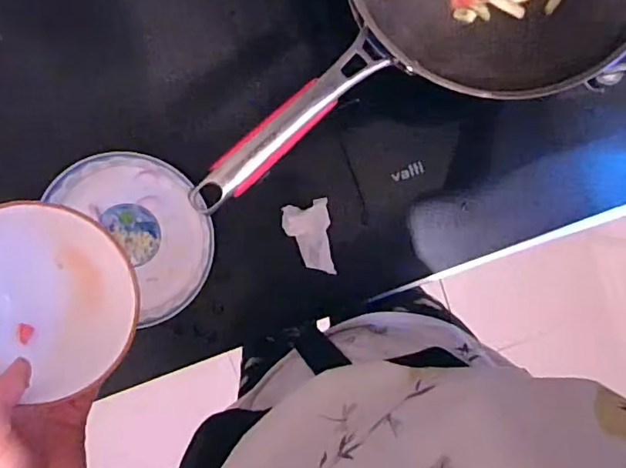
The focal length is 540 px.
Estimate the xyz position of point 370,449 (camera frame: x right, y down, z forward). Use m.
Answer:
(0.037, 0.138, 0.346)

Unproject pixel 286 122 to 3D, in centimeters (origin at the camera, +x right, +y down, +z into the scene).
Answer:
(-2.4, -10.2, 49.1)

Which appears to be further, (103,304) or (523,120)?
(523,120)

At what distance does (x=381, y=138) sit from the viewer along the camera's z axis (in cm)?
86.6

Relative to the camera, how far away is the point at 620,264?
157.3cm

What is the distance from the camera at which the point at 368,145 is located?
2.840 ft

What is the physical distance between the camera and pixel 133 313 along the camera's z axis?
1.288ft

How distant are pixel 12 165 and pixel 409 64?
0.625m

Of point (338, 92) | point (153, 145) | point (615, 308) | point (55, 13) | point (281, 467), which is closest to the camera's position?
point (281, 467)

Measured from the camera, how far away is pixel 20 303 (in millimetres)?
434

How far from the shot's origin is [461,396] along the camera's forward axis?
0.342 metres

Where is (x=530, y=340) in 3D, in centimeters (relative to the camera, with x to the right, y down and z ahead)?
(54.4, 26.7, 135.3)

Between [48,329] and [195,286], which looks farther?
[195,286]

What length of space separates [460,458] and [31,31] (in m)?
0.800

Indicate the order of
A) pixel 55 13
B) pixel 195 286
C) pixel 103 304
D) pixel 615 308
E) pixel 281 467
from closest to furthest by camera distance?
1. pixel 281 467
2. pixel 103 304
3. pixel 195 286
4. pixel 55 13
5. pixel 615 308

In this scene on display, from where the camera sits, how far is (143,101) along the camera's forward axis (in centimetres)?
85.7

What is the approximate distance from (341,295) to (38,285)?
20.19 inches

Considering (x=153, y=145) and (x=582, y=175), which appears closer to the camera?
(x=582, y=175)

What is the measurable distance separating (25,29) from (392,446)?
764 millimetres

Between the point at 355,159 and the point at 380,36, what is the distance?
0.355 m

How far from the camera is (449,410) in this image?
336 mm

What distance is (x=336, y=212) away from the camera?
86.6 cm

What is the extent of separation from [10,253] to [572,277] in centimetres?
121.5
